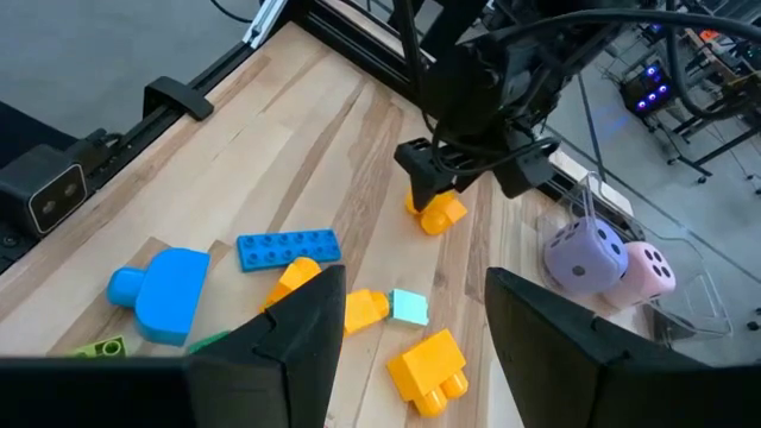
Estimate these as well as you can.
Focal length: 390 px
How much lateral travel brings the tool tip in line with the blue brick at pixel column 268, row 250 (inches)?
Left 4 in.
Tell me the end-effector-frame translation to the yellow block at pixel column 426, row 369. Report lengths in inches.
Right 1 in; down 8 in; forward 7 in.
Advance the TCP 4.3 in along its approach direction: would it remain short of the blue brick at pixel column 268, row 250? (Y/N)
Y.
